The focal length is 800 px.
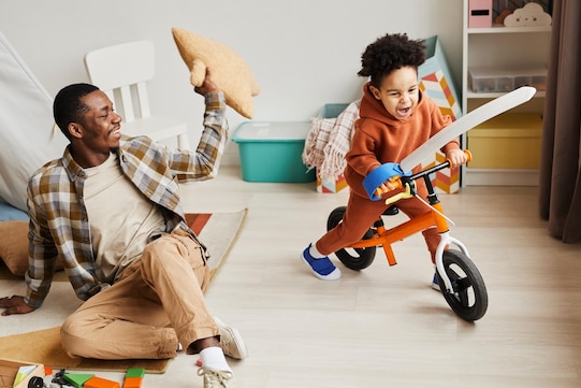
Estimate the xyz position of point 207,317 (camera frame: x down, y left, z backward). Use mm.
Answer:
(316, 211, -2027)

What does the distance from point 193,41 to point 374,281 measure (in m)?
0.93

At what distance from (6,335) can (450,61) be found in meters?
2.10

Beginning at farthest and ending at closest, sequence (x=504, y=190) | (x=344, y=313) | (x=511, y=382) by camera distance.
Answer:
(x=504, y=190)
(x=344, y=313)
(x=511, y=382)

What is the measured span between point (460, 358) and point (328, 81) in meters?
1.77

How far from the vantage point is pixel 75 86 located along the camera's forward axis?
2.19 metres

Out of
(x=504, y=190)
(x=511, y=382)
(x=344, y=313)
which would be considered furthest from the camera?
(x=504, y=190)

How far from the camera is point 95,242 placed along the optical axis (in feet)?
7.51

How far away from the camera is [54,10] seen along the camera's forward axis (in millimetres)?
3709

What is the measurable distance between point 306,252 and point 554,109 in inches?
39.3

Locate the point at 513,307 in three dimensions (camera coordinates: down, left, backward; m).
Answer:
(0.33, -0.65, -2.30)

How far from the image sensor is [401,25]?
339 cm

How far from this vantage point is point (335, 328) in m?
2.28

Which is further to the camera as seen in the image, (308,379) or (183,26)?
(183,26)

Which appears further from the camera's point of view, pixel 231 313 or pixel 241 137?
pixel 241 137

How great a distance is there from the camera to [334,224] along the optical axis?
2643 mm

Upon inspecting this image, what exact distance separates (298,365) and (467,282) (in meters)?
0.53

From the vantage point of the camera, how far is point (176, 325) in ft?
6.64

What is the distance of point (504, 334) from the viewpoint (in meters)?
2.17

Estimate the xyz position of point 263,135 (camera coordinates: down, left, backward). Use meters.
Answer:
(-0.25, 0.12, -3.46)

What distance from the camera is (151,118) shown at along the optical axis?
11.7ft

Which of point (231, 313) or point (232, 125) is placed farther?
point (232, 125)

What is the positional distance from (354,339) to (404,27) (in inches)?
65.1
